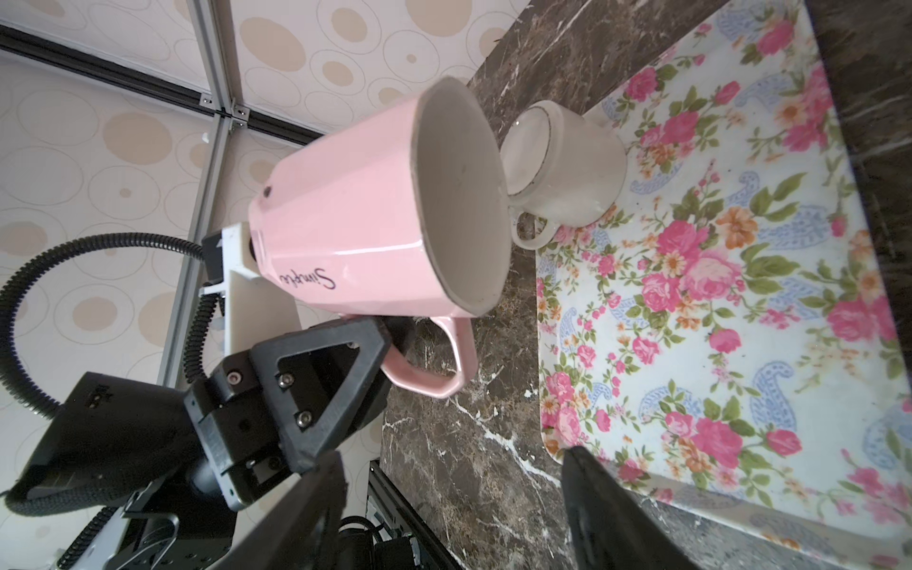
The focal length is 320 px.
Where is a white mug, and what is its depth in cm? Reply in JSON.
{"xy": [568, 163], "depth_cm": 24.4}
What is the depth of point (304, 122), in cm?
77.4
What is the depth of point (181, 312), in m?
0.630
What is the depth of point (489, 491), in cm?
37.9
